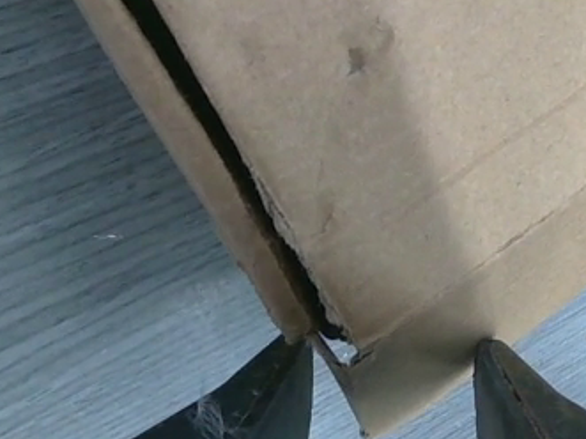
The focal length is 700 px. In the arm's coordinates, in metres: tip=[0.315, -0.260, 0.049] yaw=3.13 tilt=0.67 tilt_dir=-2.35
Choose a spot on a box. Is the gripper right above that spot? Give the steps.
Box: at (441, 69)
Spot straight below the gripper: (386, 342)
Gap right in the picture ≈ -0.005 m (measured in the arm's xy plane; from this camera angle, the point appears right of the landing spot)
Gap up in the picture ≈ 0.061 m
Picture right, in the arm's axes = (cos(yaw), sin(yaw)) = (cos(3.13), sin(3.13)) = (-1.000, 0.012)
Picture up, in the arm's axes = (-sin(yaw), cos(yaw)) = (-0.012, -1.000)
Move = gap right × picture right + gap up × picture up = -0.005 × (-1.000, 0.012) + 0.061 × (-0.012, -1.000) = (0.004, -0.061) m
Goal = tip + move = (0.315, -0.260) + (0.004, -0.061) = (0.319, -0.321) m
Distance to move = √(0.004² + (-0.061)²) = 0.061 m
Lined up (within 0.02 m)? 0.061 ≥ 0.02, so no
